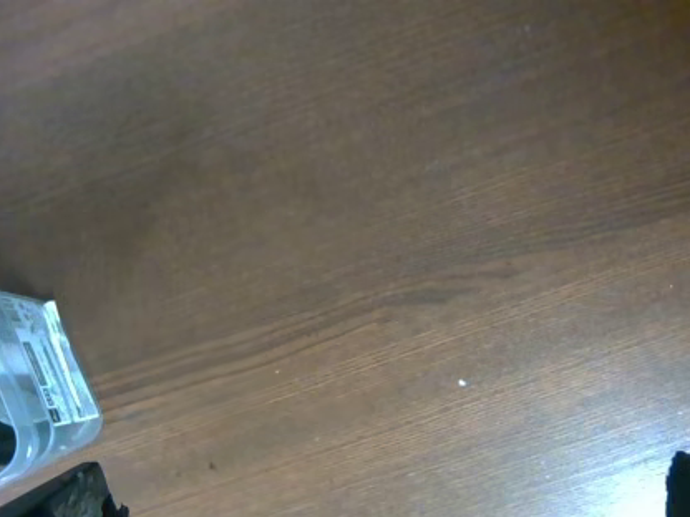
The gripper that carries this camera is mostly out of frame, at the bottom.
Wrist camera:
In order to align with the container at x=38, y=398, should the arm translate left or right? left
how far in front of the tool tip is the container at x=38, y=398, along the approach
Answer in inches. Digits only. 7.8
